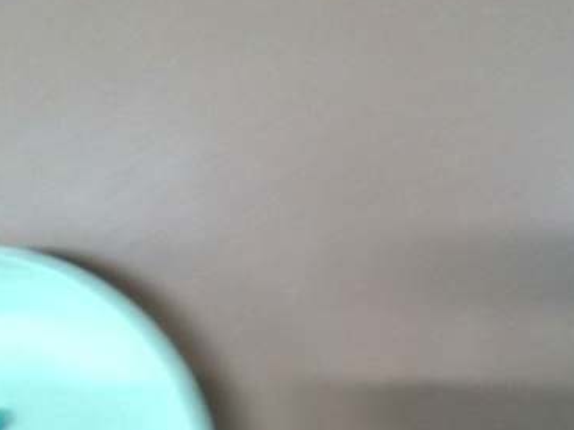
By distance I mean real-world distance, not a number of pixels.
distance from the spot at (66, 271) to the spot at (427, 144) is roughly 16 centimeters
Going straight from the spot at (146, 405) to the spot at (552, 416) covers 17 centimeters.
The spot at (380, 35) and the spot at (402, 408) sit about 16 centimeters from each other.
